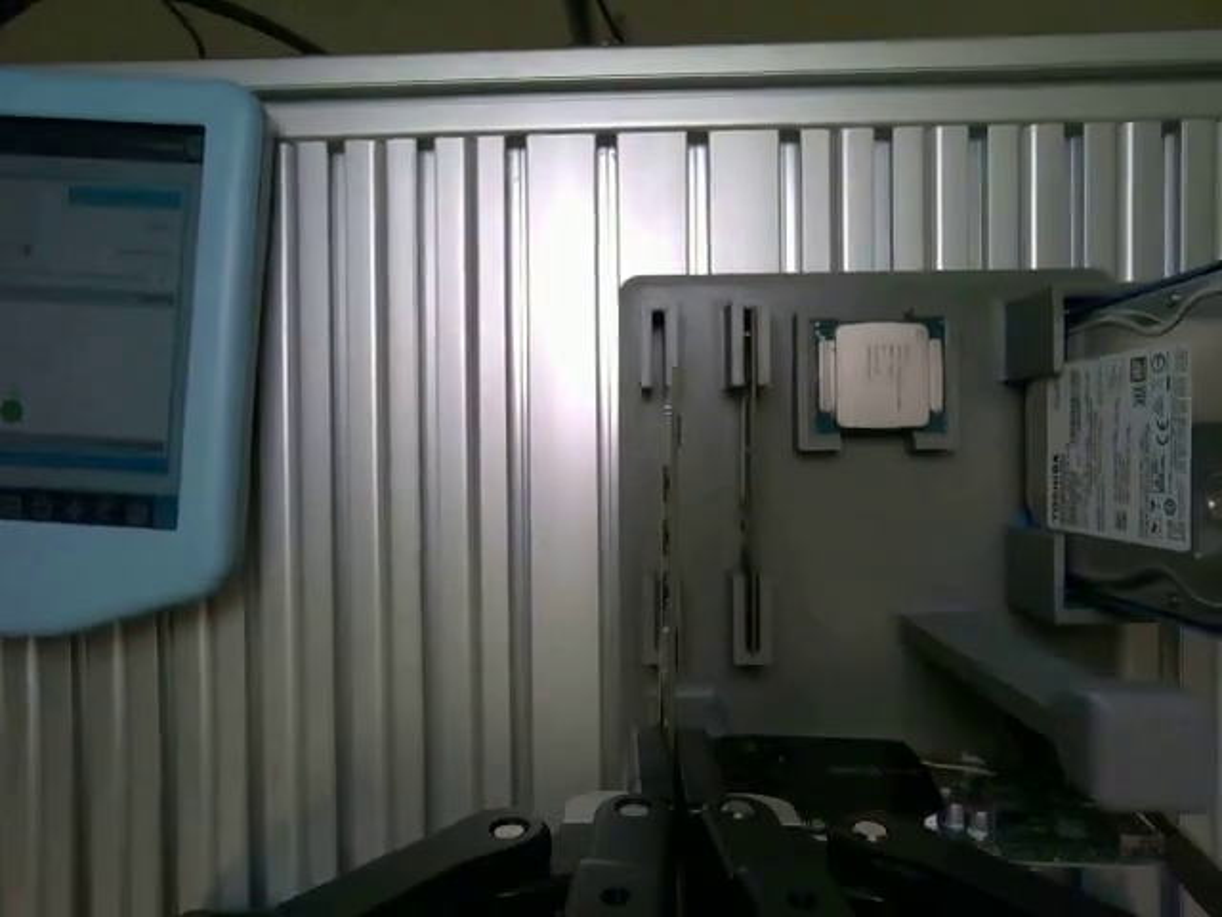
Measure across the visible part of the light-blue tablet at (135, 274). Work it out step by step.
True size ~ 21.5 cm
Edge pixels: (135, 79), (135, 614)
Size in the image = 614 - 79 = 535 px
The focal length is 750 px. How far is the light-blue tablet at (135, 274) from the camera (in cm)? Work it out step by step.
Depth = focal length * true size / size in the image = 750 * 21.5 / 535 = 30.1 cm
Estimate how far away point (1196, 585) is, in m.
0.213
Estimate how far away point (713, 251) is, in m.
0.325
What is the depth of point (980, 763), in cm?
28.2
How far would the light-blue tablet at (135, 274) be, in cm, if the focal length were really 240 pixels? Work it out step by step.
Depth = focal length * true size / size in the image = 240 * 21.5 / 535 = 9.6 cm
